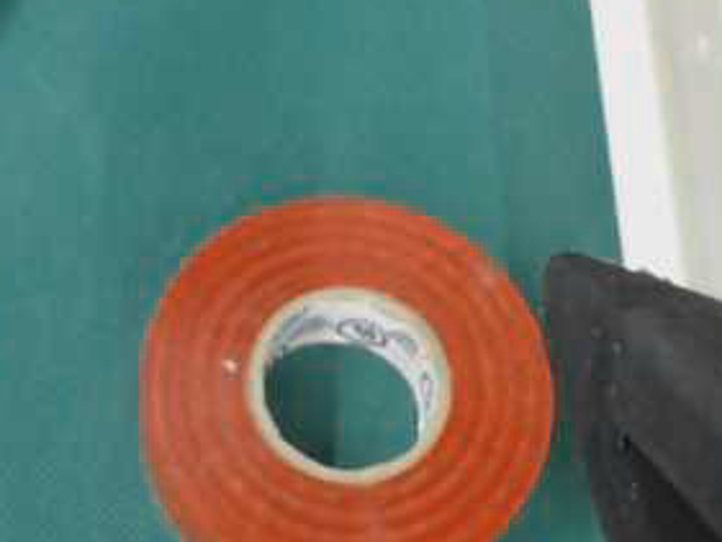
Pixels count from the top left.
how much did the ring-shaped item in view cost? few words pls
Can't tell from a photo.
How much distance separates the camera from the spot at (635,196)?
28.9 cm
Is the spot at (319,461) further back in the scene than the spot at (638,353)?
yes
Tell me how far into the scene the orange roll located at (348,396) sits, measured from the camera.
31.1 cm
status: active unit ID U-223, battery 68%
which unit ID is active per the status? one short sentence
The active unit ID is U-223.
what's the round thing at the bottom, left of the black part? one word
Tape
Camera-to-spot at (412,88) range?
34.2 cm
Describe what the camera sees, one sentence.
A roll of orange tape with a pale printed core lies on a green surface, with a black gripper-like part at the right and a white strip at the upper right.
